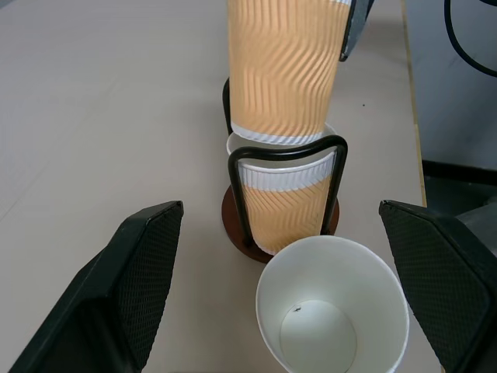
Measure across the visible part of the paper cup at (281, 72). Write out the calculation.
Real span ~ 5.3 cm
Edges: (230, 72), (335, 72)
Span in pixels = 335 - 230 = 105 px
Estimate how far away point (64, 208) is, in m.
0.301
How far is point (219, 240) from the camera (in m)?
0.263
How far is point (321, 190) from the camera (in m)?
0.192
